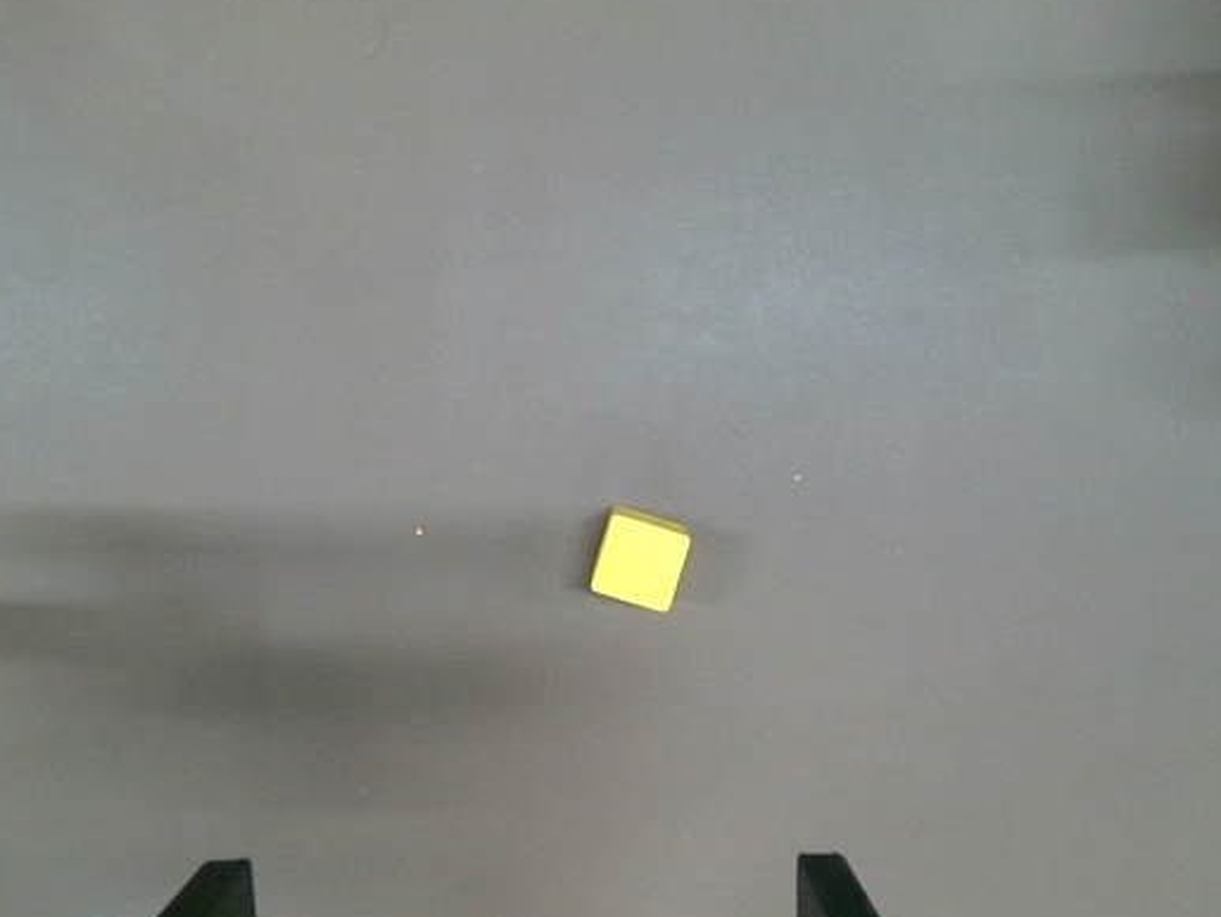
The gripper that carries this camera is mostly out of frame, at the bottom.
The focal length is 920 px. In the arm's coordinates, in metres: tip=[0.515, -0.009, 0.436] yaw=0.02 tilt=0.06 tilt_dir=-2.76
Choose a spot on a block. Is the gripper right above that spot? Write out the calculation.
Block: at (642, 552)
Going straight down, the gripper lands at: (602, 545)
Error right in the image ≈ 0.024 m
Error up in the image ≈ -0.004 m
Image right, in the arm's axes = (cos(yaw), sin(yaw)) = (cos(0.02), sin(0.02)) = (1.000, 0.020)
Image up, in the arm's axes = (-sin(yaw), cos(yaw)) = (-0.020, 1.000)
Move = error right × image right + error up × image up = 0.024 × (1.000, 0.020) + (-0.004) × (-0.020, 1.000) = (0.024, -0.004) m
Target = tip + move = (0.515, -0.009) + (0.024, -0.004) = (0.539, -0.013) m
Distance to move = √(0.024² + (-0.004)²) = 0.024 m
Lined up (within 0.02 m)? 0.024 ≥ 0.02, so no
